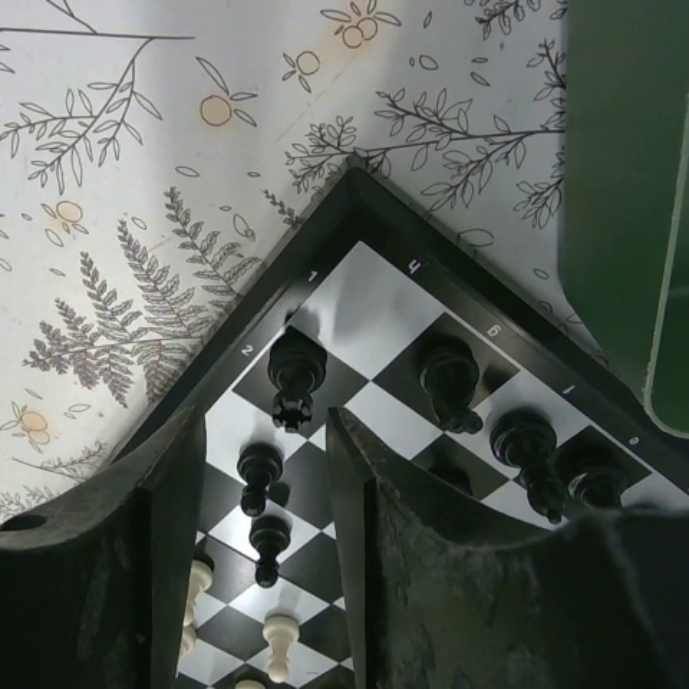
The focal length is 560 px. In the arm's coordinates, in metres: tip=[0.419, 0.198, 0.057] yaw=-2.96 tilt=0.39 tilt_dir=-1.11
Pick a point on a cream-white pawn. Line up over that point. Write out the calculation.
Cream-white pawn: at (280, 630)
Spot straight below the gripper: (270, 384)
Error right in the picture ≈ 0.002 m
Error up in the picture ≈ -0.132 m
Picture right, in the arm's axes = (cos(yaw), sin(yaw)) = (cos(-2.96), sin(-2.96)) = (-0.984, -0.181)
Picture up, in the arm's axes = (-sin(yaw), cos(yaw)) = (0.181, -0.984)
Move = error right × picture right + error up × picture up = 0.002 × (-0.984, -0.181) + (-0.132) × (0.181, -0.984) = (-0.026, 0.130) m
New position = tip + move = (0.419, 0.198) + (-0.026, 0.130) = (0.393, 0.328) m
Distance to move = √((-0.026)² + 0.130²) = 0.133 m
Lined up before moving (within 0.02 m)? 0.133 ≥ 0.02, so no
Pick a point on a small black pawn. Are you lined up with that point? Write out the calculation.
Small black pawn: at (260, 460)
Spot straight below the gripper: (270, 384)
Error right in the picture ≈ -0.004 m
Error up in the picture ≈ -0.035 m
Picture right, in the arm's axes = (cos(yaw), sin(yaw)) = (cos(-2.96), sin(-2.96)) = (-0.984, -0.181)
Picture up, in the arm's axes = (-sin(yaw), cos(yaw)) = (0.181, -0.984)
Move = error right × picture right + error up × picture up = -0.004 × (-0.984, -0.181) + (-0.035) × (0.181, -0.984) = (-0.002, 0.035) m
New position = tip + move = (0.419, 0.198) + (-0.002, 0.035) = (0.417, 0.233) m
Distance to move = √((-0.002)² + 0.035²) = 0.035 m
Lined up (within 0.02 m)? 0.035 ≥ 0.02, so no
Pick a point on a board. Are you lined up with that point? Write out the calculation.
Board: at (369, 280)
Spot straight below the gripper: (270, 384)
Error right in the picture ≈ 0.027 m
Error up in the picture ≈ 0.031 m
Picture right, in the arm's axes = (cos(yaw), sin(yaw)) = (cos(-2.96), sin(-2.96)) = (-0.984, -0.181)
Picture up, in the arm's axes = (-sin(yaw), cos(yaw)) = (0.181, -0.984)
Move = error right × picture right + error up × picture up = 0.027 × (-0.984, -0.181) + 0.031 × (0.181, -0.984) = (-0.021, -0.035) m
New position = tip + move = (0.419, 0.198) + (-0.021, -0.035) = (0.398, 0.163) m
Distance to move = √((-0.021)² + (-0.035)²) = 0.041 m
Lined up (within 0.02 m)? 0.041 ≥ 0.02, so no
